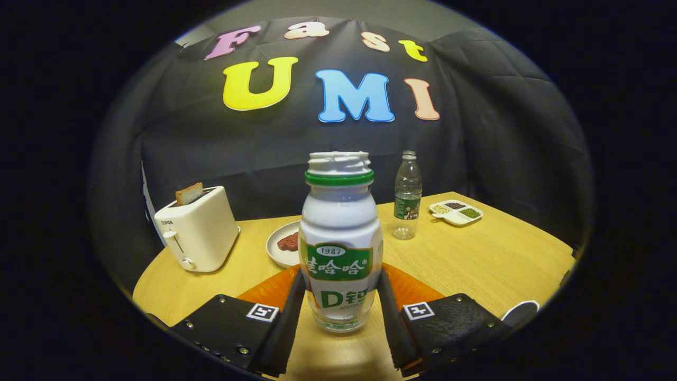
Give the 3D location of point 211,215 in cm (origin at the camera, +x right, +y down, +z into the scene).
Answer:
(-27.3, 4.2, 27.7)

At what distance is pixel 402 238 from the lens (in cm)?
35.5

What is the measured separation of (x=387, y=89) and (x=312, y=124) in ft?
1.248

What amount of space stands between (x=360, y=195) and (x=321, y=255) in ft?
0.143

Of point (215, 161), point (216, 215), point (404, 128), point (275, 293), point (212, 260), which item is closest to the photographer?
point (275, 293)

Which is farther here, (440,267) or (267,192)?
(267,192)

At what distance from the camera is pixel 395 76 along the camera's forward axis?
57.8cm

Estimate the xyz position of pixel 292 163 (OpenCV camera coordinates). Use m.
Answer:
(-0.180, -0.134, 0.566)

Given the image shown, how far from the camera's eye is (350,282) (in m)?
0.095

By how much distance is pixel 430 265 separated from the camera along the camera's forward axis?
0.255 m

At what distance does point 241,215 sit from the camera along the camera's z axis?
55.2 cm

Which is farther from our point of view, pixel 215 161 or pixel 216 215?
pixel 215 161

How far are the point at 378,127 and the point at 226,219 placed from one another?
63.7cm

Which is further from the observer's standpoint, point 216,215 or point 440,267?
point 216,215

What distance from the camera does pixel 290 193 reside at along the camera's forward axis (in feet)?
1.941

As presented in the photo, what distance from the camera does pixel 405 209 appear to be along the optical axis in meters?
0.333

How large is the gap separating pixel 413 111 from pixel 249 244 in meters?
0.844

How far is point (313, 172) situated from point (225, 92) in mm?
670

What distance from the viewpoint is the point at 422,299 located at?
0.077 metres

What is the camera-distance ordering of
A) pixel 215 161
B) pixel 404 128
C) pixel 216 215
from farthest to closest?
pixel 404 128, pixel 215 161, pixel 216 215

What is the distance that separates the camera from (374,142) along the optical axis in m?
0.640

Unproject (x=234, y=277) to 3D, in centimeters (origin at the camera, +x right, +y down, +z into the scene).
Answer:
(-20.8, 17.2, 24.4)

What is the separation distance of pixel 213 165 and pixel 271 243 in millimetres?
408
